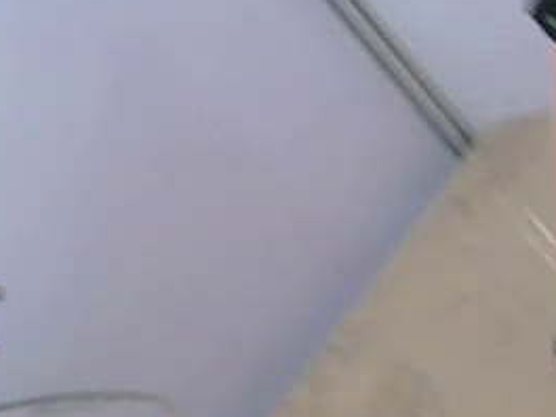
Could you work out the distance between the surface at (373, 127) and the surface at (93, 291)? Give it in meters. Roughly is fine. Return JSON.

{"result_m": 0.39}

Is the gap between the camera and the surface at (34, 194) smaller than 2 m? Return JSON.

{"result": true}

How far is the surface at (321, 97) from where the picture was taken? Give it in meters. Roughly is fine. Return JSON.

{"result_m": 0.97}

